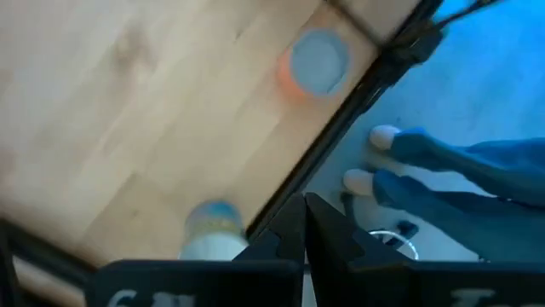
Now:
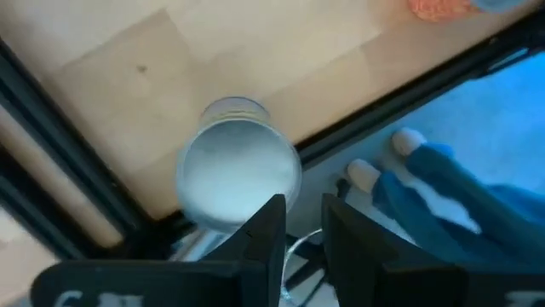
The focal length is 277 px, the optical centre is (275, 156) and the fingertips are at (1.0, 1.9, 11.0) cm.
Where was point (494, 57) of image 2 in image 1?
[365, 97]
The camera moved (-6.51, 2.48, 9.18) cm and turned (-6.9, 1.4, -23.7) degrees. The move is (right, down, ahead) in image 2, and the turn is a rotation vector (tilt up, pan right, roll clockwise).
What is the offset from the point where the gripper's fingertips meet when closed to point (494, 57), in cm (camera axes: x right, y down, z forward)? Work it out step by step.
Match in image 1: (365, 97)
Lens distortion: small
Without the rotation = (365, 97) rotated by (6.9, -1.4, 23.7) degrees = (383, 104)
Disparity in x = 383 − 494 = -111 px
Pixels from centre = 383 − 275 = 108 px
Depth = (focal length × move right − pixels from centre × move ahead) / disparity = (277 × (-6.51) − 108 × 9.18) / (-111) = (-1803.27 − 991.44) / (-111) = -2794.71 / (-111) = 25.2 cm
Right of the camera ≈ 20.3 cm
Down from the camera ≈ -9.1 cm
Offset = (right, down, depth) − fingertips = (20.3, -9.1, 25.2) − (1.0, 1.9, 11.0) = (19.3, -11.0, 14.2) cm
Between the fingers? no
